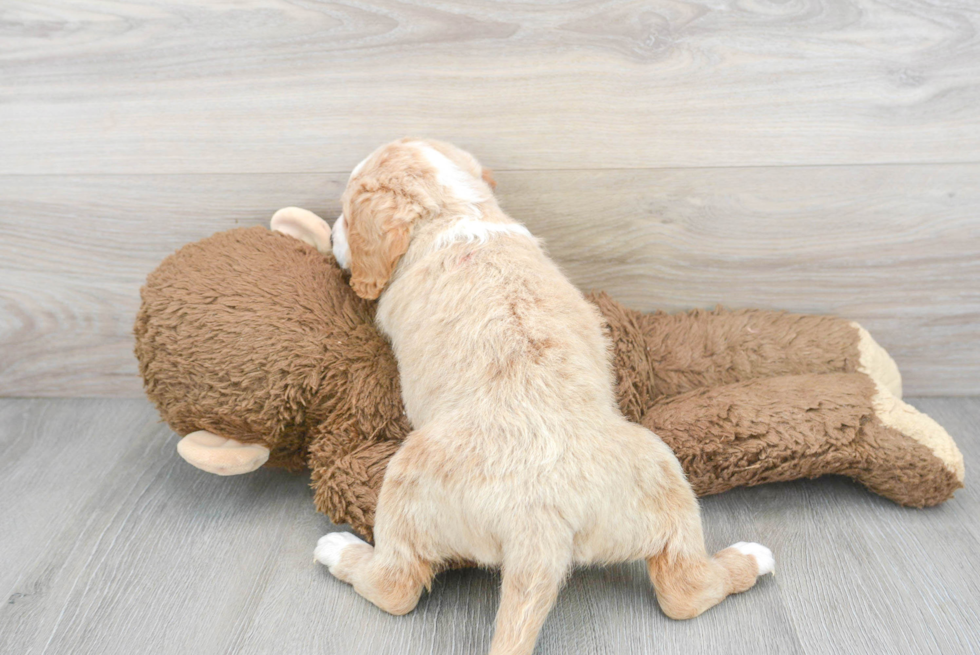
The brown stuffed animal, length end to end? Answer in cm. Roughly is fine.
Approximately 45 cm.
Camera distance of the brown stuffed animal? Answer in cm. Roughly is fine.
That's 57 cm.
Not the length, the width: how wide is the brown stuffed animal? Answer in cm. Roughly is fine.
That'd be about 18 cm.
